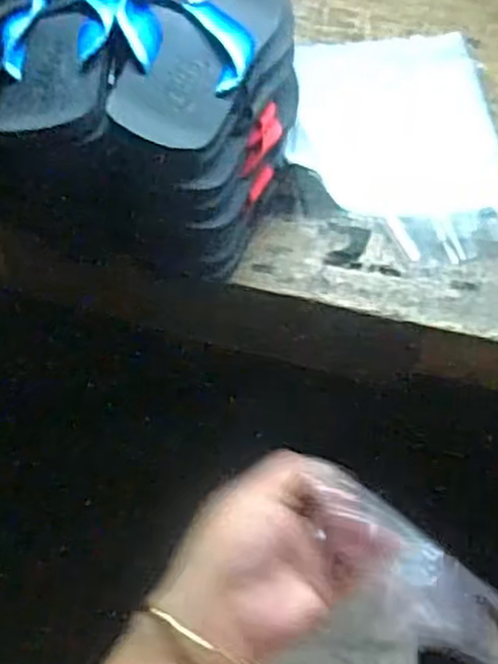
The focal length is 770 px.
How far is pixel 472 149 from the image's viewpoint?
2.162 ft

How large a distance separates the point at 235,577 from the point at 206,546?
2.2cm

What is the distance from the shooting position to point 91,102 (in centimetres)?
51.3

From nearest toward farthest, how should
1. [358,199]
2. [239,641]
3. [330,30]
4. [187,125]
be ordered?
[239,641]
[187,125]
[358,199]
[330,30]

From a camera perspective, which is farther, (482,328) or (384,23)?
(384,23)

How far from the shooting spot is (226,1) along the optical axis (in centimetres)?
56.7

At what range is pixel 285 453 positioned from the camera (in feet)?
1.463

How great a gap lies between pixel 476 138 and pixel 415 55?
0.435ft

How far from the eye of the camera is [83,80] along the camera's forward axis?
1.687 feet

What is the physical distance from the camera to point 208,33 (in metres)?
0.517

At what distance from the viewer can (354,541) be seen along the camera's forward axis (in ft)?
1.443

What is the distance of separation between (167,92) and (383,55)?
0.329 metres

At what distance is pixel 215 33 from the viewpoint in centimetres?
51.1

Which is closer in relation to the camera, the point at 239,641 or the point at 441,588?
the point at 239,641

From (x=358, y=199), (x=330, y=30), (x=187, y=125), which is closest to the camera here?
(x=187, y=125)

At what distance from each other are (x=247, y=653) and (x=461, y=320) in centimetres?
27.6

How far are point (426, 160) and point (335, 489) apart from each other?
34.6cm

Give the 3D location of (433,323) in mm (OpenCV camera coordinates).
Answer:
(133, -6, 552)

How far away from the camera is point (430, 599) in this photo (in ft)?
1.441

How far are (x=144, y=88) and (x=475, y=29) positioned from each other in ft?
1.417

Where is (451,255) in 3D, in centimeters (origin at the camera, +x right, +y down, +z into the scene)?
(15.5, -5.9, 58.5)

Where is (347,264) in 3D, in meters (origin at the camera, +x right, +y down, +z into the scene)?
(0.076, -0.053, 0.591)
